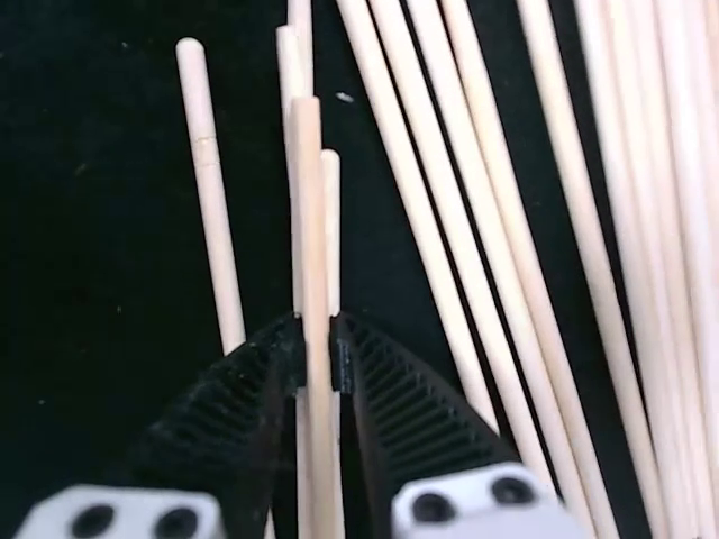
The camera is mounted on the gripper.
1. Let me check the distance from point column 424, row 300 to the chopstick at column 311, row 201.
About 0.038 m.
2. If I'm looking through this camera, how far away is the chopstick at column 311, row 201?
About 0.115 m.
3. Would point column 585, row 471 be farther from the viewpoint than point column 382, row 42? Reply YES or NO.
YES.
